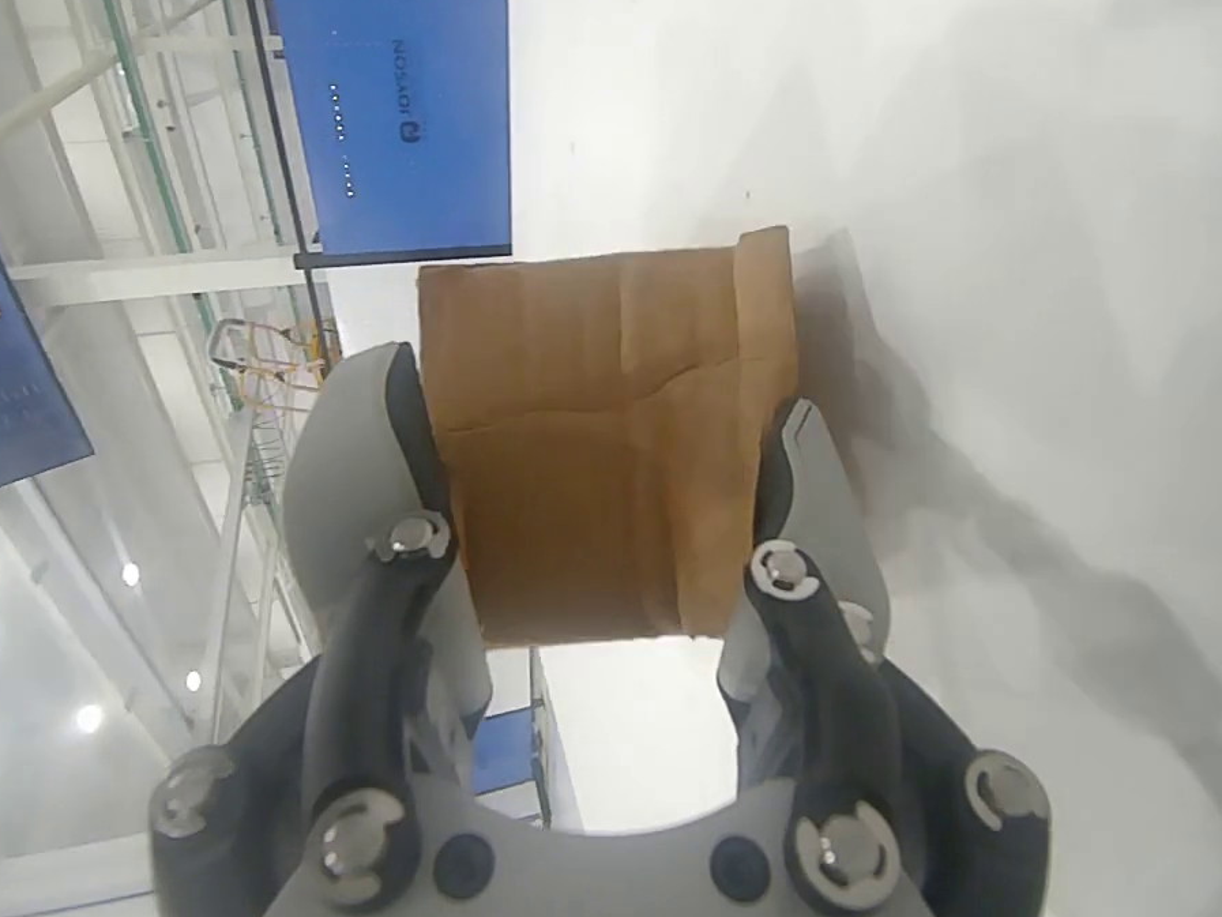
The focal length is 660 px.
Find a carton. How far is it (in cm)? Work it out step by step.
Location: (594, 408)
Opposite edges: (599, 257), (642, 637)
Apparent span = sqrt((642 - 599)^2 + (637 - 257)^2) = 382 px
Real span ≈ 8.1 cm
Depth = focal length * real span / apparent span = 660 * 8.1 / 382 = 14.0 cm
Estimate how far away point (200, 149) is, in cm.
483.7
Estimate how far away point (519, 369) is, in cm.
13.1
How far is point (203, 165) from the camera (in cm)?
486.7
